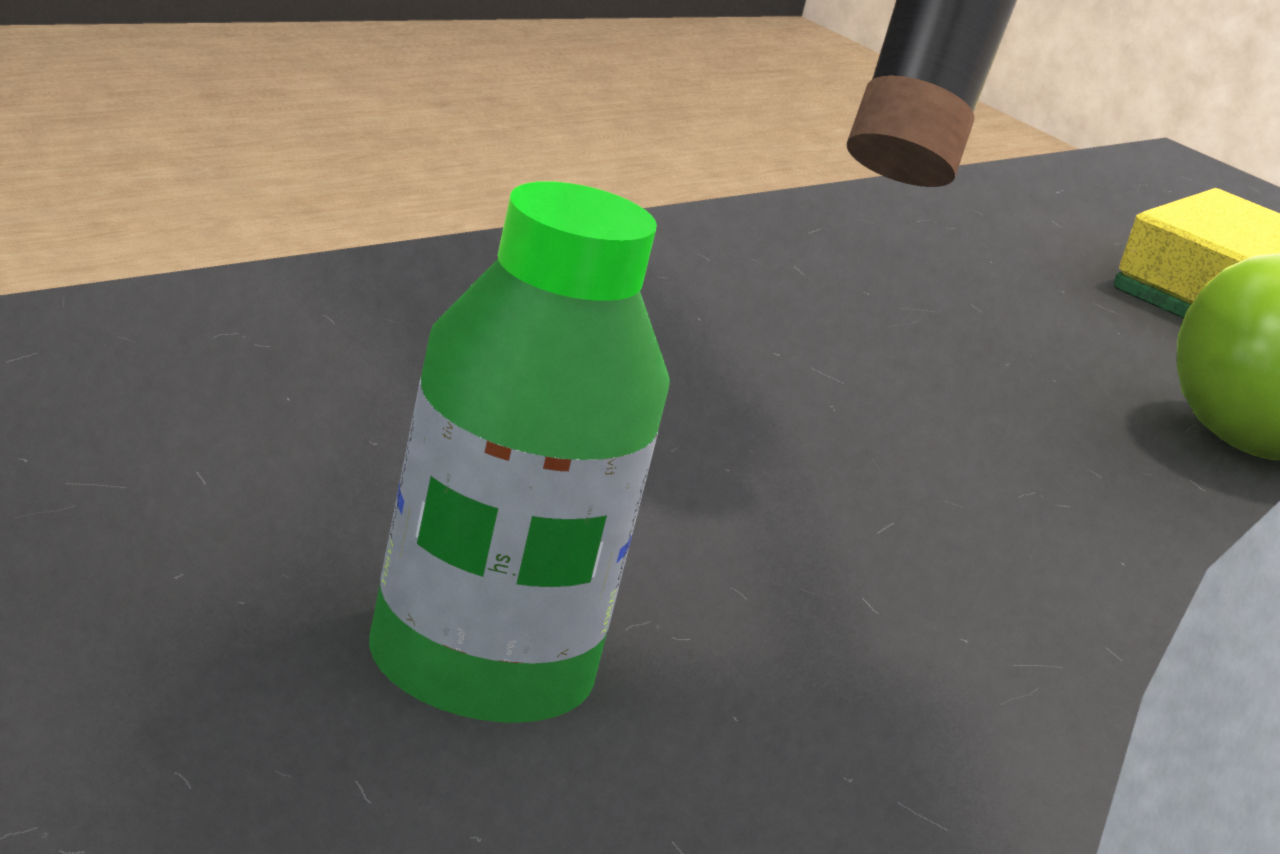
Which is at a greater distance from the camera, pixel (450,333) or pixel (1158,737)?
(A) pixel (450,333) (B) pixel (1158,737)
A
Is the distance from the camera to pixel (1175,23) greater than the distance to the bottle @ (525,465)?
(A) No (B) Yes
B
I'm wondering how far pixel (1158,737) is from the bottle @ (525,465).
(A) 39.8 cm (B) 13.5 cm (C) 23.2 cm
C
